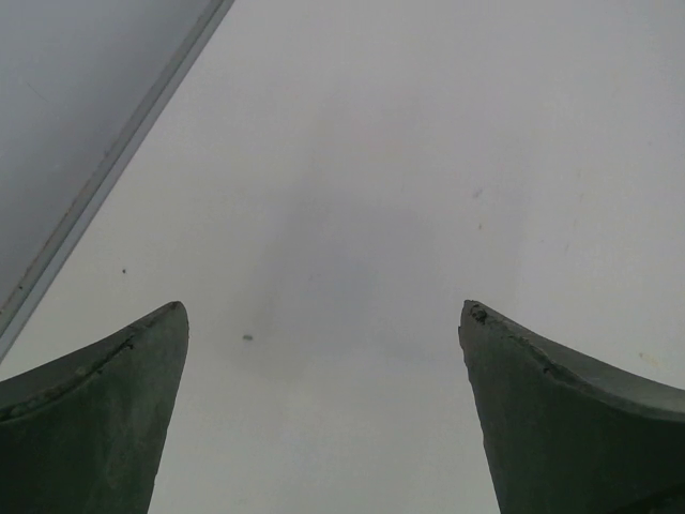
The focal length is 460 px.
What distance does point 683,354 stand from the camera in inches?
9.59

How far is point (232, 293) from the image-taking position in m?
0.273

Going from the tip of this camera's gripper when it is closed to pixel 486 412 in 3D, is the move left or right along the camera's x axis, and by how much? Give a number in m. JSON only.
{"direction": "right", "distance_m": 0.046}

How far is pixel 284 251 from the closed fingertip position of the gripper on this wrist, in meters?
0.141

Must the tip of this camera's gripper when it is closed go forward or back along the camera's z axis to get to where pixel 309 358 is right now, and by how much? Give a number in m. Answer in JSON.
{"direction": "forward", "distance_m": 0.103}

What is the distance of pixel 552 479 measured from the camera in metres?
0.090

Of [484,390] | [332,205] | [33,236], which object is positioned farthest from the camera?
[33,236]

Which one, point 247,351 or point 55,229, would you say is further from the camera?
point 55,229

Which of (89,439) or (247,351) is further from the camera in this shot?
(247,351)

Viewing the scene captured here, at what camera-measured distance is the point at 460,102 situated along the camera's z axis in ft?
1.104

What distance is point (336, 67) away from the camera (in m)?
0.361

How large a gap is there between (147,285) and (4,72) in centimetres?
16.5

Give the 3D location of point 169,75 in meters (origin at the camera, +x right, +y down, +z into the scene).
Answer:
(-0.151, -0.158, 0.395)

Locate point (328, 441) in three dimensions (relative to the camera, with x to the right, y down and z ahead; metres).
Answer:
(-0.007, 0.094, 0.232)

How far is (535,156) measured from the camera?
1.016 ft

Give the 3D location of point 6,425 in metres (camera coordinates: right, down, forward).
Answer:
(-0.049, 0.024, 0.064)

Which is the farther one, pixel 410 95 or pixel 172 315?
pixel 410 95

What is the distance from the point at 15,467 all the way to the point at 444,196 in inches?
10.57

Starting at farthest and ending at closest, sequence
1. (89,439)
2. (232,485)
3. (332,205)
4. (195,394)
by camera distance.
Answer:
(332,205), (195,394), (232,485), (89,439)

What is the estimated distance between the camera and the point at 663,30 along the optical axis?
36.1cm

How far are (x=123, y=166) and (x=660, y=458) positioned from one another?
1.146 feet

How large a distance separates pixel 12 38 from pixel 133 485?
1.006ft

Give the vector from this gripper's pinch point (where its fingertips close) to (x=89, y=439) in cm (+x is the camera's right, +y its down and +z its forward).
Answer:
(-4.3, 1.7, -6.3)

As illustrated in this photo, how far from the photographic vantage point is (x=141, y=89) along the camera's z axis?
0.397 meters

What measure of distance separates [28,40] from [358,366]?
11.74 inches

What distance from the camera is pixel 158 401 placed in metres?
0.122

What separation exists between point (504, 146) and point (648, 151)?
0.092 metres
